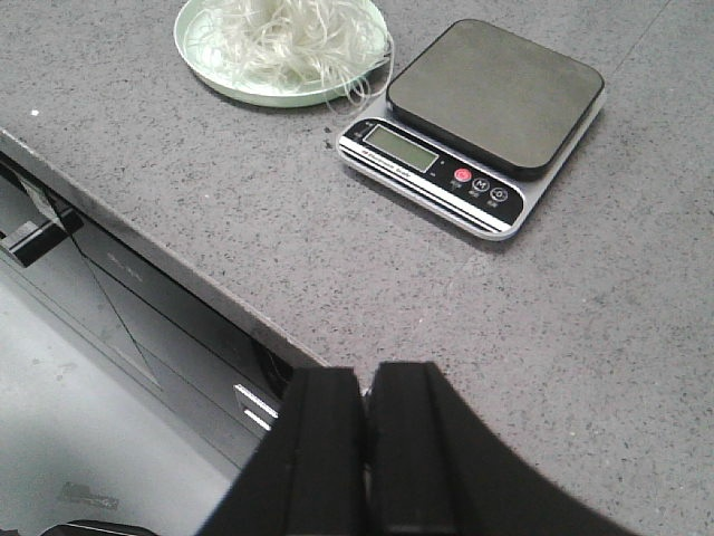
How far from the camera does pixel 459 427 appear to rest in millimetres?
87

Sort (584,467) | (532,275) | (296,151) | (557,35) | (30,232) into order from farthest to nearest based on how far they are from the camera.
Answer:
(30,232)
(557,35)
(296,151)
(532,275)
(584,467)

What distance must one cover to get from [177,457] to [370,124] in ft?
3.196

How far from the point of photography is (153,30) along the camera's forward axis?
1.651ft

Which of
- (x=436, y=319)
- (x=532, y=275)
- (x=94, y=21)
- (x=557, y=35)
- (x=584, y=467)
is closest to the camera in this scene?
(x=584, y=467)

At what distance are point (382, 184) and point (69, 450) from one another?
1.057 meters

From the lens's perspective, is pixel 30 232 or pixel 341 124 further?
pixel 30 232

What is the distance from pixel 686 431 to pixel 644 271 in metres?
0.110

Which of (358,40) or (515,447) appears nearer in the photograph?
(515,447)

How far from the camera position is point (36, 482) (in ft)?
3.631

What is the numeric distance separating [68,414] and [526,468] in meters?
1.315

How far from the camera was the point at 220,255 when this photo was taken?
0.366 m

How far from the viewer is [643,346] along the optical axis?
347 mm

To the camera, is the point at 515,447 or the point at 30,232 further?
the point at 30,232

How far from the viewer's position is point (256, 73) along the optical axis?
454 millimetres

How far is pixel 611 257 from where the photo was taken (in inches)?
15.22

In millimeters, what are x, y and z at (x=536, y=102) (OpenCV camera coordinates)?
(140, -117, 423)

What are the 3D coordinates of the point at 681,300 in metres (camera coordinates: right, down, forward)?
(0.218, 0.031, 0.369)

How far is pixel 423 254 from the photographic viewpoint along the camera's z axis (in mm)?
377

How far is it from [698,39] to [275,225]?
47.7 cm

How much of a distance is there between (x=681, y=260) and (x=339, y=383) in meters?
0.370

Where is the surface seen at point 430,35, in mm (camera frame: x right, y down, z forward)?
(73, -210, 527)

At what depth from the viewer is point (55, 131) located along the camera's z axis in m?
0.423
